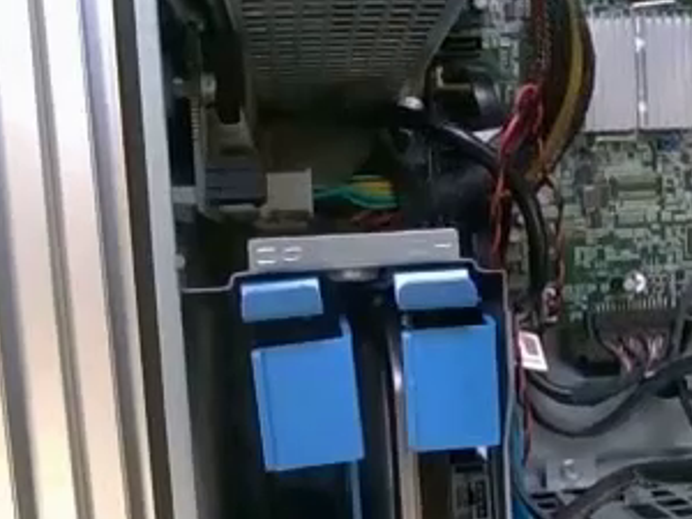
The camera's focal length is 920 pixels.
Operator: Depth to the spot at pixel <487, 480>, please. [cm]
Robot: It's 20 cm away.
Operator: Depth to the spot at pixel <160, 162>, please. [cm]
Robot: It's 18 cm away.
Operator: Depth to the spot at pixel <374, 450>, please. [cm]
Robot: It's 21 cm away.
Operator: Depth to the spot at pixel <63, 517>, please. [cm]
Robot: It's 33 cm away.
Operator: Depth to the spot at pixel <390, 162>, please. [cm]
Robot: It's 29 cm away.
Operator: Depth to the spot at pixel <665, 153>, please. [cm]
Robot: It's 33 cm away.
